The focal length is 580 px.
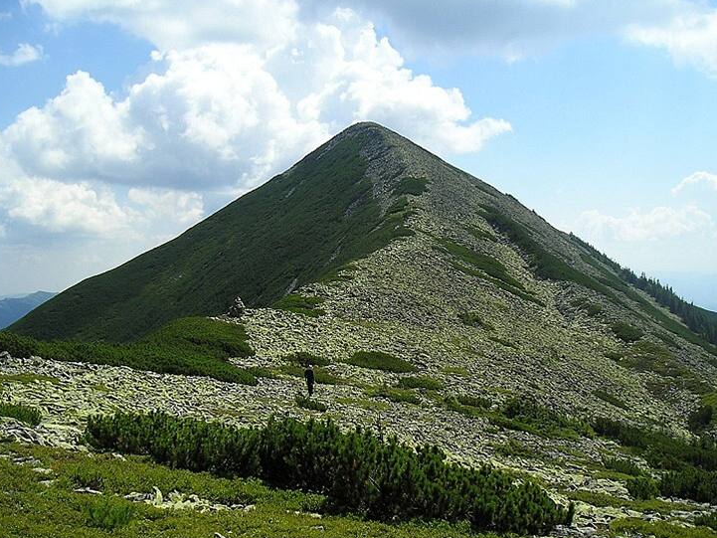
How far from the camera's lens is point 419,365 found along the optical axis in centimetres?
4451

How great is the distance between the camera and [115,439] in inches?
695

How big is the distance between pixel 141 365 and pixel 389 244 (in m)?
49.5

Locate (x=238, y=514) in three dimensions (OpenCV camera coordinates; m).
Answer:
(-2.82, 5.78, 13.43)

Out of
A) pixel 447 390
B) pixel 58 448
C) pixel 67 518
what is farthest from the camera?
pixel 447 390

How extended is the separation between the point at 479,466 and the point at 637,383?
41655 millimetres

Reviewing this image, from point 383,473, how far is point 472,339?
40.7 metres

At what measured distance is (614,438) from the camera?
119 feet

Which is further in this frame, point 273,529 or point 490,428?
point 490,428

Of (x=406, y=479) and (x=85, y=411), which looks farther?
(x=85, y=411)

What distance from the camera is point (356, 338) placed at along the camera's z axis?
4735cm

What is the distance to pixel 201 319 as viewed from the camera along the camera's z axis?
4654 cm

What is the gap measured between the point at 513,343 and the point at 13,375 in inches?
1810

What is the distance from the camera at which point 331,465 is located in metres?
16.8

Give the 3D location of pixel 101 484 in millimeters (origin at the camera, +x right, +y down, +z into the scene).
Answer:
(-6207, 5230, 13816)

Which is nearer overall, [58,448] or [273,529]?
[273,529]

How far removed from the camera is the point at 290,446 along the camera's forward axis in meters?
17.7

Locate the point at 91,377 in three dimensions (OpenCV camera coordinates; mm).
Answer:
(-12383, 5054, 26578)

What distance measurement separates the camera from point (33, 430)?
17078 millimetres

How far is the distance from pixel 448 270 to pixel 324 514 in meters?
60.7

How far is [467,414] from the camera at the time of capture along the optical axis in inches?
1318

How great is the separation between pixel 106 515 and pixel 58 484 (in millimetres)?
2480

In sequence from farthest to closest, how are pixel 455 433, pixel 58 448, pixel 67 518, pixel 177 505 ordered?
1. pixel 455 433
2. pixel 58 448
3. pixel 177 505
4. pixel 67 518
